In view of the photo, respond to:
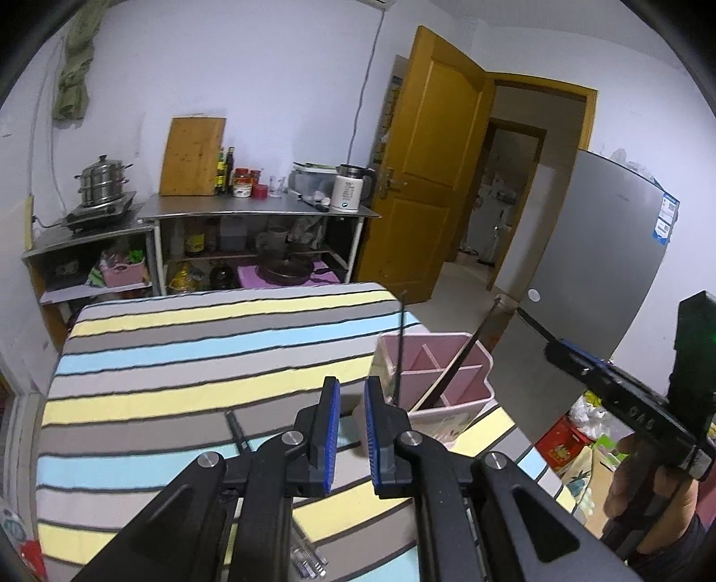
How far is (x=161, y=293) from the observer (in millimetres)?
1045

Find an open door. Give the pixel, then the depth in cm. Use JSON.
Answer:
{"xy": [430, 170], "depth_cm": 151.6}

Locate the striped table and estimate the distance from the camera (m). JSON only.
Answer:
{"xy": [179, 367], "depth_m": 0.363}

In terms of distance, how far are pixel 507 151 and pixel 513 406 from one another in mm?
3210

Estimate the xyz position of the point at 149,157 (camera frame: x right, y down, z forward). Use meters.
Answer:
(-1.084, -0.820, 0.971)

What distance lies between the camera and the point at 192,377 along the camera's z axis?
1.167ft

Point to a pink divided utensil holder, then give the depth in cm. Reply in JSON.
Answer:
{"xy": [441, 374], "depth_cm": 31.2}

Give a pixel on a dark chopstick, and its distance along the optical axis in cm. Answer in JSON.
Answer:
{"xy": [237, 428], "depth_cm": 31.3}

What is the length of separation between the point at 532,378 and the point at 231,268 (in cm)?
168.3

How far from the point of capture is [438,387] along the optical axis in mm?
305

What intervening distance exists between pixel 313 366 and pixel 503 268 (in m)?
2.99

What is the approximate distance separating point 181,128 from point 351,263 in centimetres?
123.7

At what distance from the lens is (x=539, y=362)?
980mm

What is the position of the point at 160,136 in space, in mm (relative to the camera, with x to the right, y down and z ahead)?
(-1015, -925, 941)

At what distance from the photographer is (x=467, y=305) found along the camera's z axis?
2465 mm

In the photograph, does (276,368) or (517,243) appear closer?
(276,368)

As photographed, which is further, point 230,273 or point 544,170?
point 544,170

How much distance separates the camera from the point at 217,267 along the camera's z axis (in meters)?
1.47

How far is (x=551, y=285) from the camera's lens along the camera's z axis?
90.5cm

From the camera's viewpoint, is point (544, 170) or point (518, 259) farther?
point (518, 259)

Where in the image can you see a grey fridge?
(595, 251)

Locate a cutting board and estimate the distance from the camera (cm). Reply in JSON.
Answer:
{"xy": [193, 157], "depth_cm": 107.6}

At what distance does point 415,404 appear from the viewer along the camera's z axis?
318 mm
